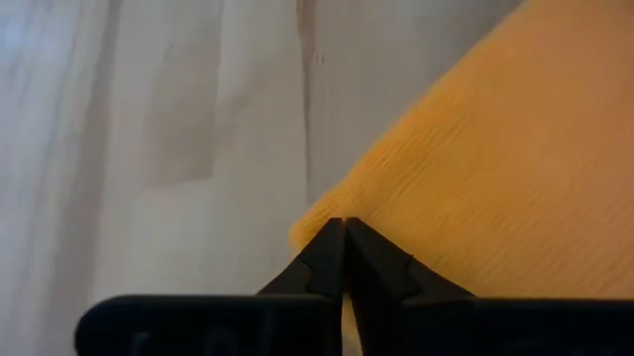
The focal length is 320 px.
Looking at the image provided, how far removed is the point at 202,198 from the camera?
0.125 metres

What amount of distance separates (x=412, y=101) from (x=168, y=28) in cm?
12.8

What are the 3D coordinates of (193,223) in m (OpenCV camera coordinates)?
(-0.049, 0.017, 0.124)

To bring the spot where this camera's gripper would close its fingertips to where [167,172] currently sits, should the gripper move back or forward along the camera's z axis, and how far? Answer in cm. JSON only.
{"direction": "forward", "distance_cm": 2.5}

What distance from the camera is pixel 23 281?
0.476 ft

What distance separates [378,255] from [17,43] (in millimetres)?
266

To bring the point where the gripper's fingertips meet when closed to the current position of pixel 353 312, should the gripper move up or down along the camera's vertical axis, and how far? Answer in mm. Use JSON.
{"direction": "down", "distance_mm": 19}

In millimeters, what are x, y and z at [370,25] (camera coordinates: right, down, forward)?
(19, -59, 121)

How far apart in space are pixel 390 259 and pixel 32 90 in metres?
0.226

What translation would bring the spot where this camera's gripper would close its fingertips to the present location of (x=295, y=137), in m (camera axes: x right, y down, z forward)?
(-0.019, -0.035, 0.009)

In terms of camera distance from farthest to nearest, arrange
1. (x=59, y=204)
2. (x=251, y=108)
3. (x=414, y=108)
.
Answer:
(x=59, y=204) → (x=251, y=108) → (x=414, y=108)

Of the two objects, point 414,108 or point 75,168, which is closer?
point 414,108

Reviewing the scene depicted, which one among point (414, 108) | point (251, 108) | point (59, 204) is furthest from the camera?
point (59, 204)

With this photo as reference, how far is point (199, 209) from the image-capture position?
0.409 feet

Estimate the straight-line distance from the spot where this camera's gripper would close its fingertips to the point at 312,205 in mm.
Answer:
17

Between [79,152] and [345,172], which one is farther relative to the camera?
[79,152]

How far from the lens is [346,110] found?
115mm

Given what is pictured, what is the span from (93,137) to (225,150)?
8.0 centimetres

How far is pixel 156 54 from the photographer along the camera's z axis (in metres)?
0.157

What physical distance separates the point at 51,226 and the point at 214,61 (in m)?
0.109

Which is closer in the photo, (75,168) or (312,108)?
(312,108)

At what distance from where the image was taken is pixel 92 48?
0.176m

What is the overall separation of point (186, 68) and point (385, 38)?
91 millimetres

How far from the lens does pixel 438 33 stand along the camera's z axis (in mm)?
111

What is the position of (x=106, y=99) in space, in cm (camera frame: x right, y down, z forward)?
(-10.8, -4.1, 16.1)

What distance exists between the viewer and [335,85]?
119 mm

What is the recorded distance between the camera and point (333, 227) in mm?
96
